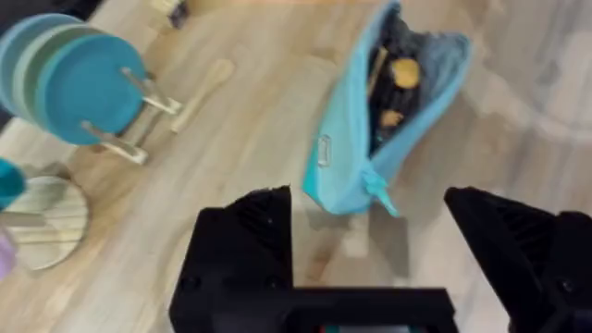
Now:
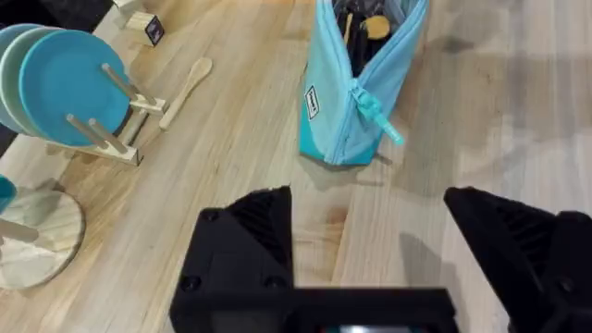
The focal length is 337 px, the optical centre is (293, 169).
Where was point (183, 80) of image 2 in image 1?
[200, 78]
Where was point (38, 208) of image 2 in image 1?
[44, 194]
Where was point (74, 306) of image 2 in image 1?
[76, 294]
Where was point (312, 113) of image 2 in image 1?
[322, 161]
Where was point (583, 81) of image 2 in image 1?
[577, 172]
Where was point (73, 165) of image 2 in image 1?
[81, 151]
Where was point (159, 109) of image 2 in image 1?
[172, 112]
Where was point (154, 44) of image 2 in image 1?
[175, 27]
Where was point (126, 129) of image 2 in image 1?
[136, 126]
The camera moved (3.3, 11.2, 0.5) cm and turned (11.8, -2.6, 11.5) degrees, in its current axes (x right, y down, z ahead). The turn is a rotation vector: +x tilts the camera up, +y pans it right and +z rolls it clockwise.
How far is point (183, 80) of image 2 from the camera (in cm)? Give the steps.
Match in image 1: (200, 78)
Lens distortion: small
With the camera's turn undone = (200, 78) rotated by (-11.8, 2.6, -11.5) degrees = (210, 168)
Shift in y = 168 - 80 = 88 px
Pixels from centre = 168 - 169 = -1 px
Depth = (focal length * move down - pixels from centre * move ahead) / shift = (337 * 11.2 - (-1) * 0.5) / 88 = (3774.4 - (-0.5)) / 88 = 3774.9 / 88 = 42.9 cm
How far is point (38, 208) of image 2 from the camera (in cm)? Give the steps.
Match in image 1: (44, 194)
Lens distortion: small
With the camera's turn undone = (44, 194) rotated by (-11.8, 2.6, -11.5) degrees = (72, 313)
Shift in y = 313 - 208 = 105 px
Pixels from centre = 313 - 169 = 144 px
Depth = (focal length * move down - pixels from centre * move ahead) / shift = (337 * 11.2 - 144 * 0.5) / 105 = (3774.4 - 72) / 105 = 3702.4 / 105 = 35.3 cm
